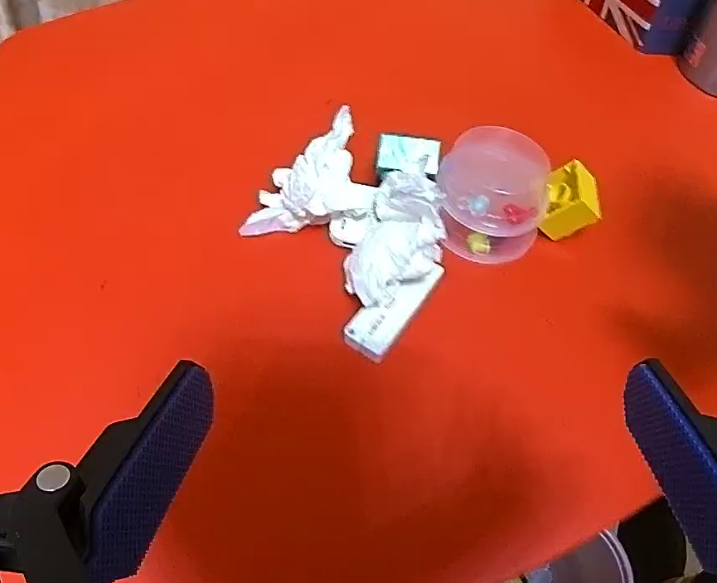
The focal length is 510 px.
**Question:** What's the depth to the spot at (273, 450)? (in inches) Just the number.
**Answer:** 7.9

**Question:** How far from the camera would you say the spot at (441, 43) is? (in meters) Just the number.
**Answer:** 0.376

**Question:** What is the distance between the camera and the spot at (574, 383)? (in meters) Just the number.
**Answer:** 0.219

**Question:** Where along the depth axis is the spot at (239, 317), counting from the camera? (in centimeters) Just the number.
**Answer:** 23.4

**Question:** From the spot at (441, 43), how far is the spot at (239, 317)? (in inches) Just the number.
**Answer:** 11.2

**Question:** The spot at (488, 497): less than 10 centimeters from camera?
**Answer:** Nope

